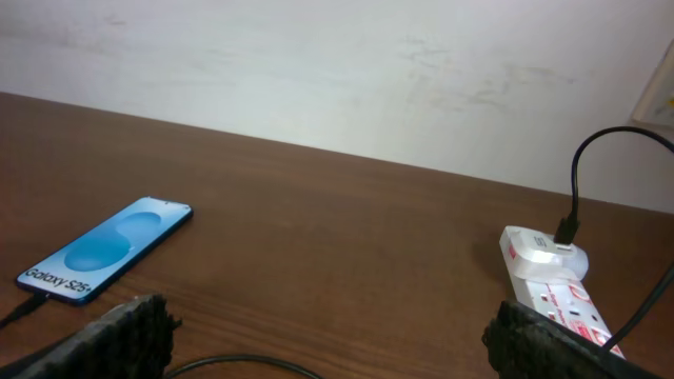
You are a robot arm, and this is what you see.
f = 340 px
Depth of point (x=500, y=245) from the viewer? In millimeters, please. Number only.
431

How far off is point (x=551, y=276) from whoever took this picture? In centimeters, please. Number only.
32.6

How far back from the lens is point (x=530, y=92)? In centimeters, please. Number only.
53.3

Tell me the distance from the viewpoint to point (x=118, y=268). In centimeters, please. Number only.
31.7

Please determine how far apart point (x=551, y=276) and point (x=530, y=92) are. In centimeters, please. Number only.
32.9

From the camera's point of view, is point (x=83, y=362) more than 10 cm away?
no

